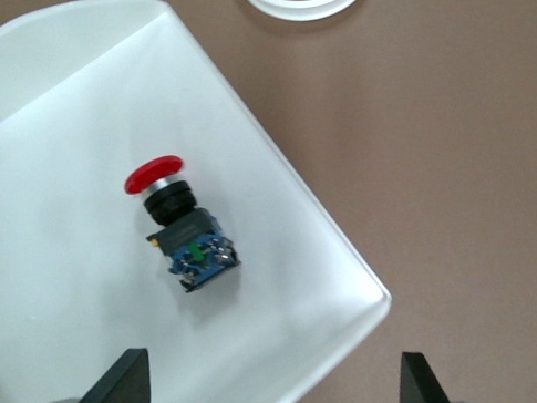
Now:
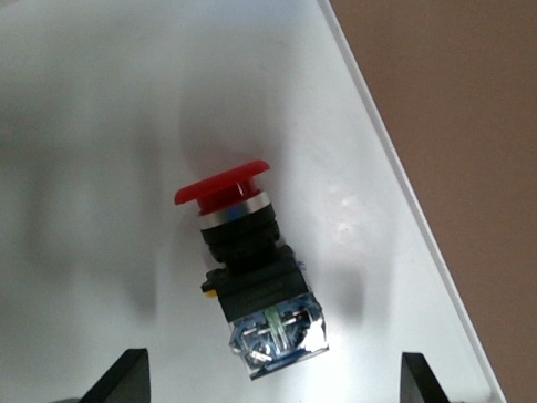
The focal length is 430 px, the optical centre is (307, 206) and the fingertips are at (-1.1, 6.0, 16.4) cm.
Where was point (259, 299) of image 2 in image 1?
[182, 237]
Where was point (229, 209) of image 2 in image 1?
[154, 184]
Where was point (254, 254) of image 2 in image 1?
[175, 209]
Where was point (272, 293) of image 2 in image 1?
[189, 232]
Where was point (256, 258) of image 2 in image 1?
[177, 212]
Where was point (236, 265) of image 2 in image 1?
[166, 219]
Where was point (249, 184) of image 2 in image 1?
[167, 169]
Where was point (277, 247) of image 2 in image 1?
[195, 208]
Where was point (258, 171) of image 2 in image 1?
[171, 160]
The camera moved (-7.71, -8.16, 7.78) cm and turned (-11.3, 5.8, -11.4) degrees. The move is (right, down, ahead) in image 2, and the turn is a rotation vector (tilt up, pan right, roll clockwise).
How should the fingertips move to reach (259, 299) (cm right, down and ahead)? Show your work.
Same point in image 1: (182, 237)
Lens distortion: small
With the camera's turn undone = (182, 237) rotated by (11.3, -5.8, 11.4) degrees = (136, 121)
Disparity in y = 121 - 299 = -178 px
Pixels from centre = 121 - 206 = -85 px
Depth = (focal length × move down - pixels from centre × move ahead) / disparity = (430 × (-8.16) - (-85) × 7.78) / (-178) = (-3508.8 - (-661.3)) / (-178) = -2847.5 / (-178) = 16.0 cm
Right of the camera = (x - centre x) × depth / focal length = (259 - 307) × 16.0 / 430 = -1.8 cm
Down from the camera = (y - centre y) × depth / focal length = (299 - 206) × 16.0 / 430 = 3.5 cm
From the fingertips = (right, down, depth) - fingertips = (-1.8, 3.5, 16.0) - (-1.1, 6.0, 16.4) = (-0.7, -2.5, -0.4) cm
Between the fingers? no
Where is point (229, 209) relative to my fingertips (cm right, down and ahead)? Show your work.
Same point in image 1: (154, 184)
Lens distortion: small
With the camera's turn undone = (154, 184) rotated by (11.3, -5.8, 11.4) degrees = (113, 57)
Disparity in y = 57 - 209 = -152 px
Pixels from centre = 57 - 206 = -149 px
Depth = (focal length × move down - pixels from centre × move ahead) / disparity = (430 × (-8.16) - (-149) × 7.78) / (-152) = (-3508.8 - (-1159.22)) / (-152) = -2349.58 / (-152) = 15.5 cm
Right of the camera = (x - centre x) × depth / focal length = (229 - 307) × 15.5 / 430 = -2.8 cm
Down from the camera = (y - centre y) × depth / focal length = (209 - 206) × 15.5 / 430 = 0.1 cm
From the fingertips = (right, down, depth) - fingertips = (-2.8, 0.1, 15.5) - (-1.1, 6.0, 16.4) = (-1.7, -5.9, -0.9) cm
Between the fingers? no
